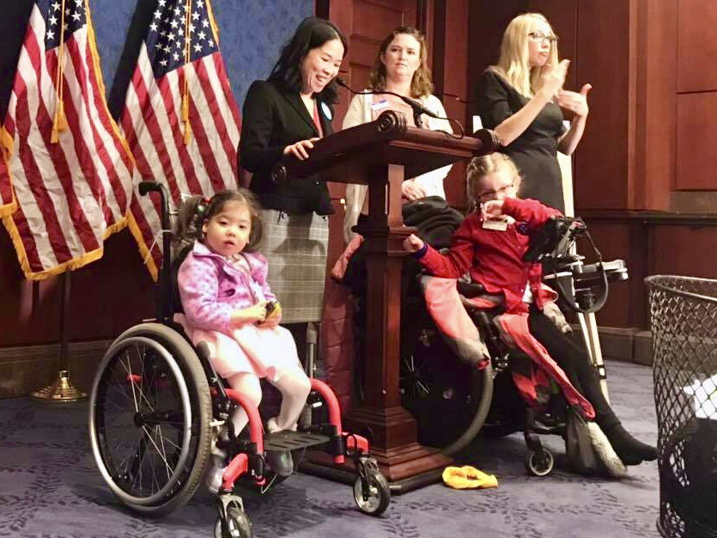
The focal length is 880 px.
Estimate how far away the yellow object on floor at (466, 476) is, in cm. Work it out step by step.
Edge pixels: (441, 477), (496, 478)
True size across the view ≈ 15.8 cm
Size in the image = √((496 − 441)² + (478 − 477)²) = 55 px
Depth = focal length × true size / size in the image = 880 × 15.8 / 55 = 252.8 cm
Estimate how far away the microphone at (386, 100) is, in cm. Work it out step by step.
Edge pixels: (342, 124), (452, 128)
True size across the view ≈ 29.3 cm
Size in the image = √((452 − 342)² + (128 − 124)²) = 110 px
Depth = focal length × true size / size in the image = 880 × 29.3 / 110 = 234.4 cm
